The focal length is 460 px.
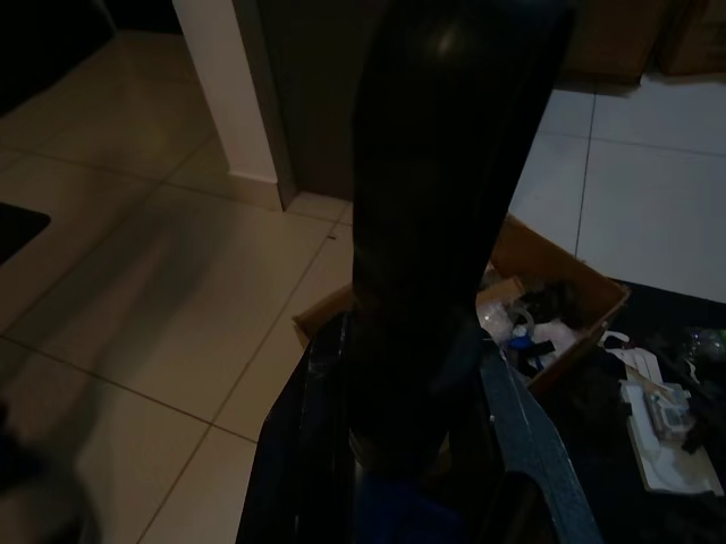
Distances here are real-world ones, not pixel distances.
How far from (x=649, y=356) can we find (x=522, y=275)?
0.217m

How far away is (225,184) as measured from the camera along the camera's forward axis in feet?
3.435

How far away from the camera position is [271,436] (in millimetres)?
69

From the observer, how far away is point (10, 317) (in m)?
0.850

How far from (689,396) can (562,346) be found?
177mm

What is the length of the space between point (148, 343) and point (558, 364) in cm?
68.0

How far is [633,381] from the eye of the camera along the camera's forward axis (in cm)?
64.2

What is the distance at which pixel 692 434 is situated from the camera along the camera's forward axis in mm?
570

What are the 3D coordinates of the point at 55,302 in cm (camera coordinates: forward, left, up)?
(86.4, 60.8, -5.0)

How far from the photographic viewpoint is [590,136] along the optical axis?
1.088m

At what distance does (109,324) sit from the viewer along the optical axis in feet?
2.734

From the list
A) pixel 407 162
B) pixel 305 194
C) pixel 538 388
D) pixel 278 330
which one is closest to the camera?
pixel 407 162

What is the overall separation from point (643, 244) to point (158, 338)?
0.923 m

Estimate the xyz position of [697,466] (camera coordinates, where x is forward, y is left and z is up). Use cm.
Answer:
(56.3, -41.2, -23.8)

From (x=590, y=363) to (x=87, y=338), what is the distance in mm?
857

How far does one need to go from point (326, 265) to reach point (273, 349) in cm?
19.3

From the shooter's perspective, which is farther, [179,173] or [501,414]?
[179,173]

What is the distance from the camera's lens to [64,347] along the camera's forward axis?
813 mm

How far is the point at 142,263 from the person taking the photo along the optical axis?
35.59 inches

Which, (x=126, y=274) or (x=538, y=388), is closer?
(x=538, y=388)

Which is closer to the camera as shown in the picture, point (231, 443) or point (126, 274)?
point (231, 443)

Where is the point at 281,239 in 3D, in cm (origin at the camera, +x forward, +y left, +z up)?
(92.4, 17.5, 7.4)

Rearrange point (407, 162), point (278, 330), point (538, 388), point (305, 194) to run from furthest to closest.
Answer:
point (305, 194) > point (278, 330) > point (538, 388) > point (407, 162)
